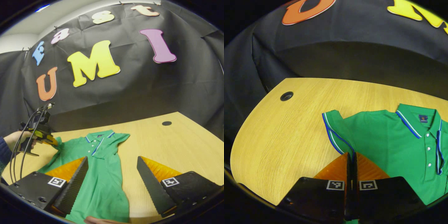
<question>Using depth, how far is the shirt near (391, 146) from the spot at (306, 53)? Report lengths in mm. Tell me briefly.</question>
<answer>Roughly 422 millimeters in a straight line.</answer>
<question>Need depth of the spot at (364, 156) from the camera. Report lengths in mm. Tell me briefly.</question>
<answer>120 millimeters.</answer>
<question>Tell me how far it is between the wooden desk near (295, 130) and the spot at (425, 57). Report lengths in mm. Tell me briefly.</question>
<answer>Around 432 millimeters, point to point.</answer>
<question>Which one's further back, the wooden desk near (295, 130) or the shirt near (391, 146)? Tell me briefly.</question>
<answer>the wooden desk</answer>
<question>depth from camera for the spot at (425, 57)
Report lengths in mm. Tell me briefly.</question>
<answer>I'd say 161 millimeters.</answer>
<question>How far does the spot at (312, 129) lie from the point of view of this shot? Report lengths in mm. Tell me briefly.</question>
<answer>The camera is 213 millimeters from the spot at (312, 129).</answer>
<question>I want the one farther from the camera, the spot at (367, 104) or the spot at (347, 84). Tell me briefly.</question>
<answer>The farther one is the spot at (347, 84).</answer>
<question>So is the spot at (300, 47) further from the camera than 200 millimeters, would you say?</question>
<answer>Yes.</answer>
